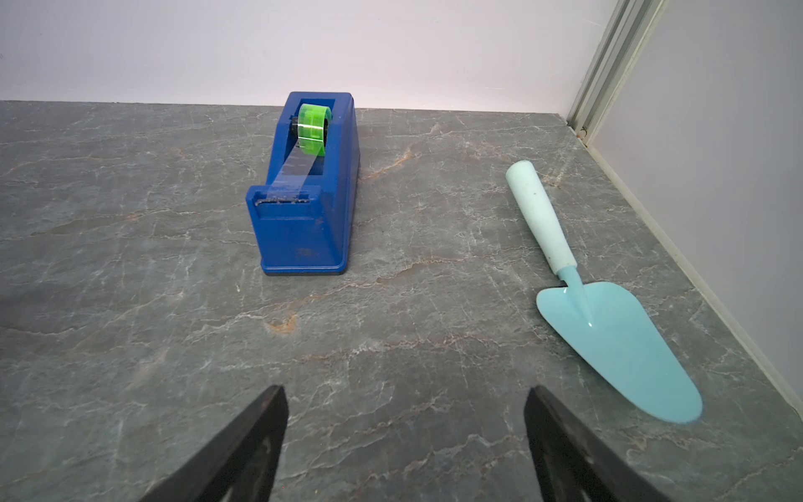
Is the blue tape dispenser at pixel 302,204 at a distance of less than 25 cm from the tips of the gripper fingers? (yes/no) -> Yes
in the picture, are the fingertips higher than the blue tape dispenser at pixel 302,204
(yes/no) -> No
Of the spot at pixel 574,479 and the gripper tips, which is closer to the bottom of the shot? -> The spot at pixel 574,479
